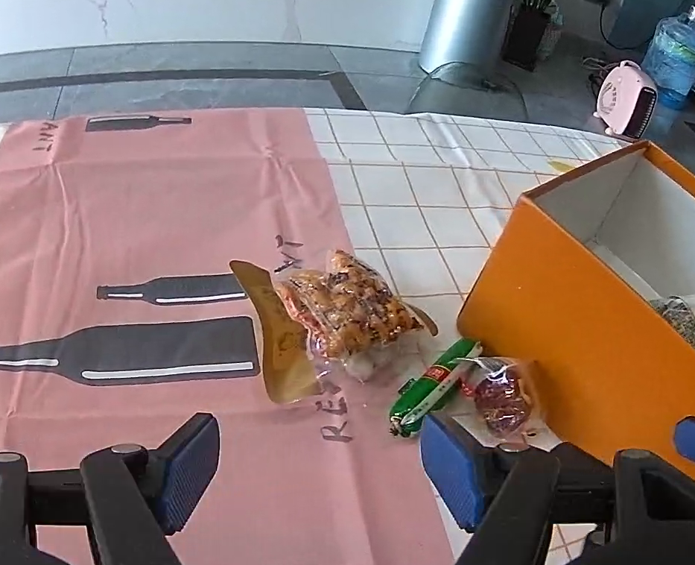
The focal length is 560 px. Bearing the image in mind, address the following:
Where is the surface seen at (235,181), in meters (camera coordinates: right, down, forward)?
(-0.089, -0.081, 0.430)

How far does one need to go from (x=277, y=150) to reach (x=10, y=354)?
0.284m

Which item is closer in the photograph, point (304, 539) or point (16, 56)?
point (304, 539)

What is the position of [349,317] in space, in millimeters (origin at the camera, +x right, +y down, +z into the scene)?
(1, 20, 309)

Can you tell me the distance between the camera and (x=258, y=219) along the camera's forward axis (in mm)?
406

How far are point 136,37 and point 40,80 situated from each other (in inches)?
13.26

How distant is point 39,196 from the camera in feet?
1.236

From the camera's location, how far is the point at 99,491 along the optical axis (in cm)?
7.8

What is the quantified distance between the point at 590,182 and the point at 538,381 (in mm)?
149

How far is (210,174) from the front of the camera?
0.431m

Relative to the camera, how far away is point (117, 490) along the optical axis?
0.079m

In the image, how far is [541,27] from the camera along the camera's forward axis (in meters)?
1.827

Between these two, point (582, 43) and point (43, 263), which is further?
point (582, 43)

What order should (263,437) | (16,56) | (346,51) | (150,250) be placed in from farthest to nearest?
(346,51), (16,56), (150,250), (263,437)

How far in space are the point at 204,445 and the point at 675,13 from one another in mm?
2874

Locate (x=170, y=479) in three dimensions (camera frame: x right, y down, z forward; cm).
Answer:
(-3.4, 3.8, 9.8)

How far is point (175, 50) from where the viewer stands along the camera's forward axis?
4.863 ft

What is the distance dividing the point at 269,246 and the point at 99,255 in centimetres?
12.0

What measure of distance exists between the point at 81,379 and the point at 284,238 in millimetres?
177

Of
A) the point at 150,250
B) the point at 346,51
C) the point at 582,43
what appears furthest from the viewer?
the point at 582,43

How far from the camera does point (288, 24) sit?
1.583m

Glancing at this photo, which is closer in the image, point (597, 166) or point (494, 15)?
point (597, 166)

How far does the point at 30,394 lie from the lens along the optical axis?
0.884 feet
